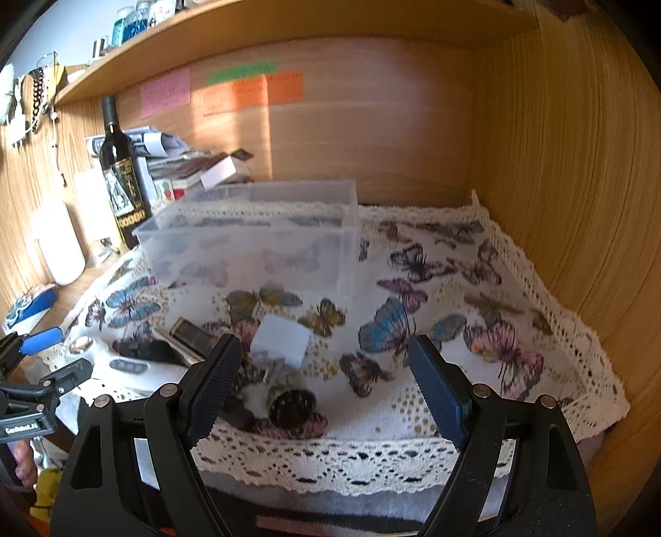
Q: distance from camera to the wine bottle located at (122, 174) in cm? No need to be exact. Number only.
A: 29
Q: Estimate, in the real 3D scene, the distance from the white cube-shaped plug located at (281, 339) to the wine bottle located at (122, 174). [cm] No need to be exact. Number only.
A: 38
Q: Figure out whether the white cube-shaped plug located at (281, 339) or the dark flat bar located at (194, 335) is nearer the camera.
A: white cube-shaped plug
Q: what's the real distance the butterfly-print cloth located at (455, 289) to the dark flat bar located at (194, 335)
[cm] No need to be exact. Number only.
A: 26
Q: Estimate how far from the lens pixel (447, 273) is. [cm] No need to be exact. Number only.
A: 27
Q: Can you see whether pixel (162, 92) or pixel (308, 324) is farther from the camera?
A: pixel (162, 92)
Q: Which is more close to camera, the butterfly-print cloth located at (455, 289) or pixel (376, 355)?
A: pixel (376, 355)
